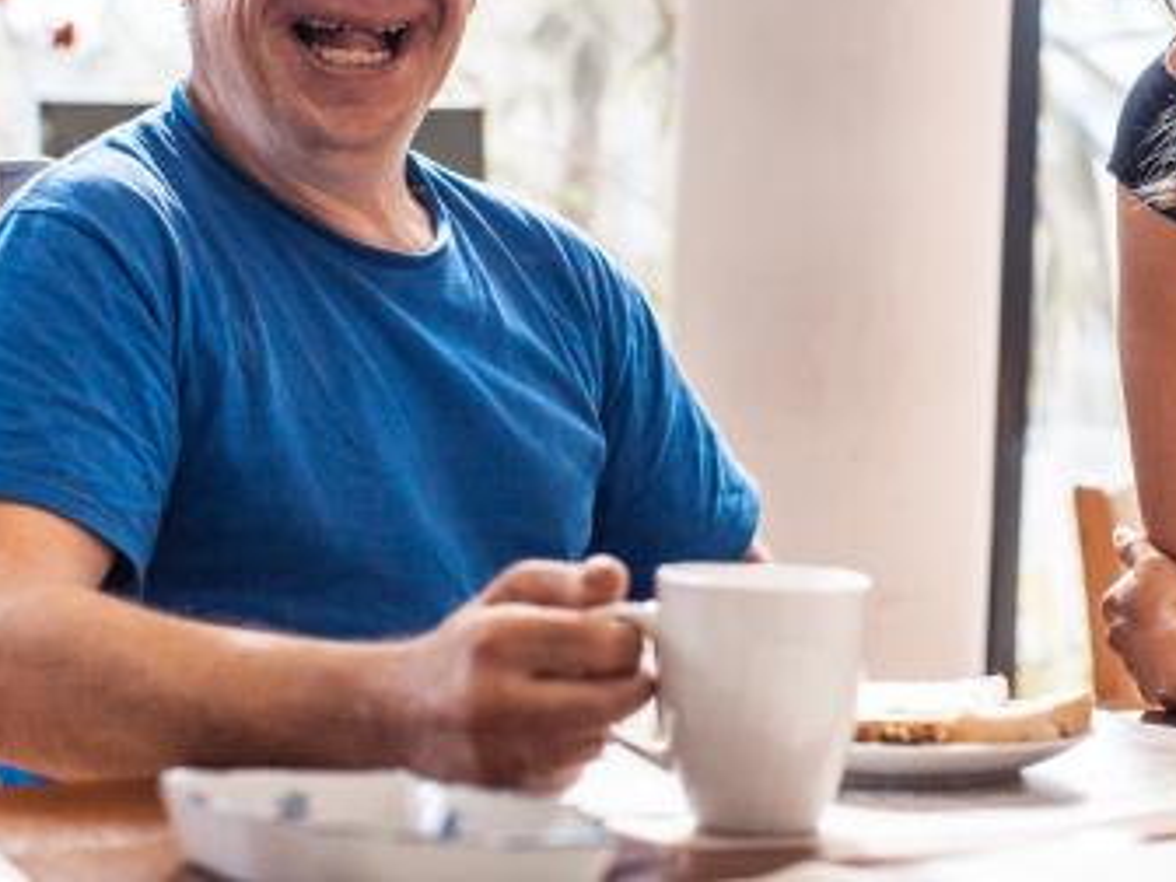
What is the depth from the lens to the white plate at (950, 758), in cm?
120.8
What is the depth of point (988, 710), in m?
1.235
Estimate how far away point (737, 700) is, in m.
1.069
